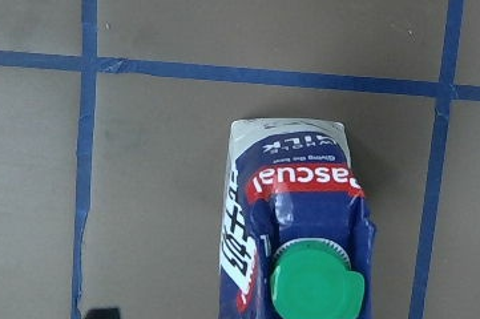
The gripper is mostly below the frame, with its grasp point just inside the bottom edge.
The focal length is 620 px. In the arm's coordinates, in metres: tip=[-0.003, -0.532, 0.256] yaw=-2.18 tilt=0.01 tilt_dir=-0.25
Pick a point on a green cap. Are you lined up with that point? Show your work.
Green cap: pixel (315, 291)
Where the gripper would land: (292, 224)
Error right in the image ≈ 0.008 m
Error up in the image ≈ -0.021 m
Image right, in the arm's axes = (cos(yaw), sin(yaw)) = (cos(-2.18), sin(-2.18)) = (-0.572, -0.820)
Image up, in the arm's axes = (-sin(yaw), cos(yaw)) = (0.820, -0.572)
Move = error right · image right + error up · image up = 0.008 · (-0.572, -0.820) + (-0.021) · (0.820, -0.572) = (-0.022, 0.005) m
Goal = tip + move = (-0.003, -0.532) + (-0.022, 0.005) = (-0.025, -0.527) m
Distance to move = √((-0.022)² + 0.005²) = 0.023 m
Lined up (within 0.02 m)? 0.023 ≥ 0.02, so no
